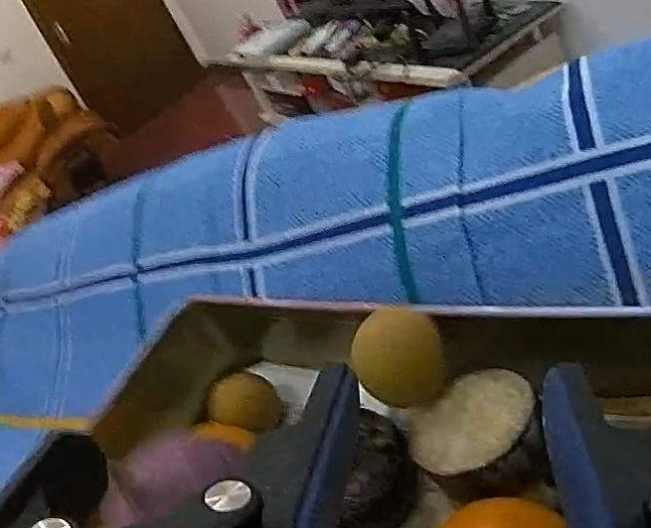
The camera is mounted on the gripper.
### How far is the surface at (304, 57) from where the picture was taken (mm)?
It's roughly 1915 mm from the lens.

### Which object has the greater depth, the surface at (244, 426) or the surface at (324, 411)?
Looks like the surface at (244, 426).

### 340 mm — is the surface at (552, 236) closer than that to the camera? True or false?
true

